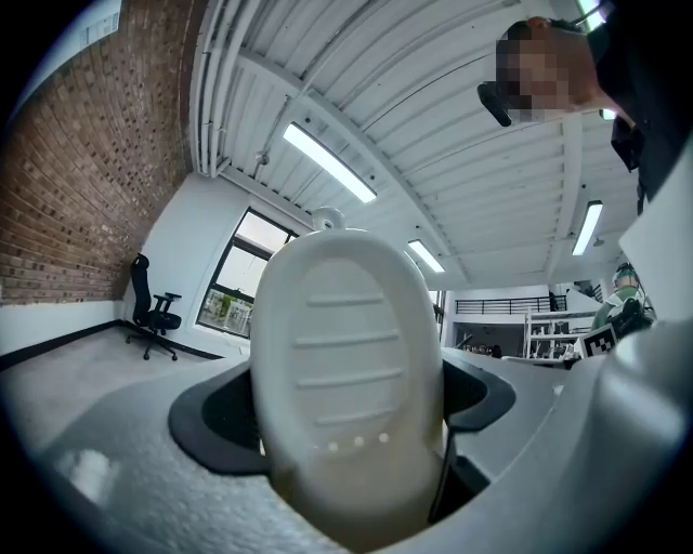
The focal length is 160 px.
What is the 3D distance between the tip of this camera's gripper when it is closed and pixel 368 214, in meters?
2.674

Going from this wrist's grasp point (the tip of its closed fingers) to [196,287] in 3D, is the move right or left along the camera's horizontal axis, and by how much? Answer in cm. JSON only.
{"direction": "left", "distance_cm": 211.2}

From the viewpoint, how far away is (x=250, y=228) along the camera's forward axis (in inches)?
101.98

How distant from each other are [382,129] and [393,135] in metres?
0.123

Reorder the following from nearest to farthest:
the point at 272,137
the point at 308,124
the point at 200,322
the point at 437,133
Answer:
the point at 437,133 → the point at 308,124 → the point at 272,137 → the point at 200,322

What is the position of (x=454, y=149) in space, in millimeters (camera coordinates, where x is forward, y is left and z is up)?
(1204, -1051, 1186)

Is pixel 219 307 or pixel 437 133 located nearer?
pixel 437 133

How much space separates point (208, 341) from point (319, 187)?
2.784m

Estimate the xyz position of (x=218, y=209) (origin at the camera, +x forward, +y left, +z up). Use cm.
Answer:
(204.7, 197.2, 94.9)

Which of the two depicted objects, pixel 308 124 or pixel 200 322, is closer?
pixel 308 124

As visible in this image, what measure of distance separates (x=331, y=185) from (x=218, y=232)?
1.836 metres

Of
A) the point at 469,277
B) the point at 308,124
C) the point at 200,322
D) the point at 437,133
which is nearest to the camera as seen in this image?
the point at 437,133

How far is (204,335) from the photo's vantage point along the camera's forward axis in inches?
70.64

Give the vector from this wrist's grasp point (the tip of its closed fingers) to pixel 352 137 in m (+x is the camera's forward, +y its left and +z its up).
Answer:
(1.152, -0.047, 1.283)

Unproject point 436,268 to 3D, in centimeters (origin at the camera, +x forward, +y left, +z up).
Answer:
(287.9, -171.9, 4.0)

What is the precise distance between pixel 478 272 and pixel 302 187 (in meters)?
4.016

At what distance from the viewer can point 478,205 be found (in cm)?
168.1

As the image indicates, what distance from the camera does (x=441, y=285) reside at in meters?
4.009

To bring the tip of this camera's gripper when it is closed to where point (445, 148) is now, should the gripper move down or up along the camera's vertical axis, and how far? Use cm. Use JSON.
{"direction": "up", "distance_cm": 125.6}

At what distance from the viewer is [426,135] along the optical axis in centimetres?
119.0

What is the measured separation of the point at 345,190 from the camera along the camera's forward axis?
2.195m

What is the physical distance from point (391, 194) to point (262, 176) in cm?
200.6

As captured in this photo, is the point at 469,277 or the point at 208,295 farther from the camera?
the point at 469,277

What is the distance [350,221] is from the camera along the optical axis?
287.1cm

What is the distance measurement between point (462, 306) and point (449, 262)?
4492 millimetres

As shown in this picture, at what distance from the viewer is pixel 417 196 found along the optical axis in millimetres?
1899

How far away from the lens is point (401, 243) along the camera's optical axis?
3.097 meters
